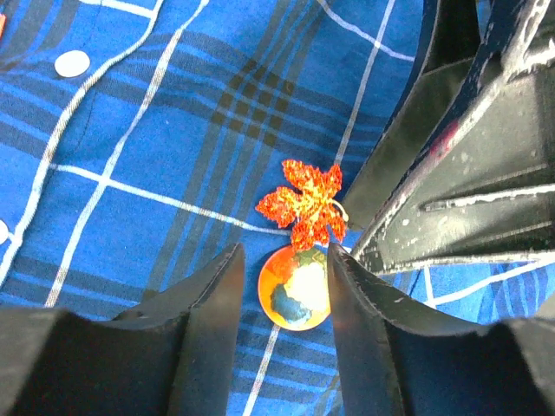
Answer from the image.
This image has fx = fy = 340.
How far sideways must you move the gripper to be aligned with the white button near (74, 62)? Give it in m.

left by 0.083

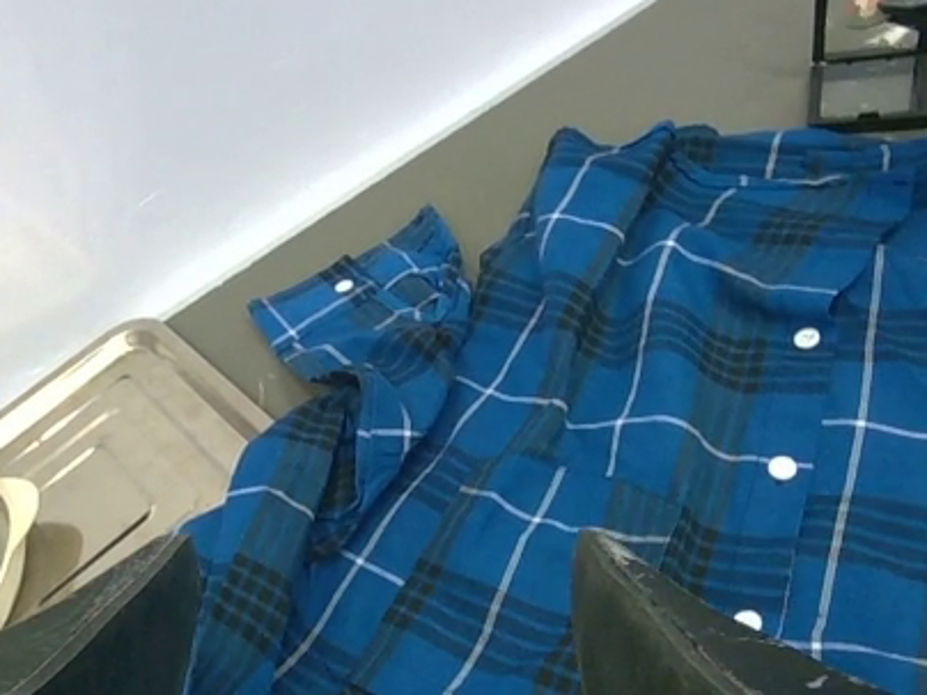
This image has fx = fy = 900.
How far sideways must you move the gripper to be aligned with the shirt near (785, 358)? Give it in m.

right by 0.214

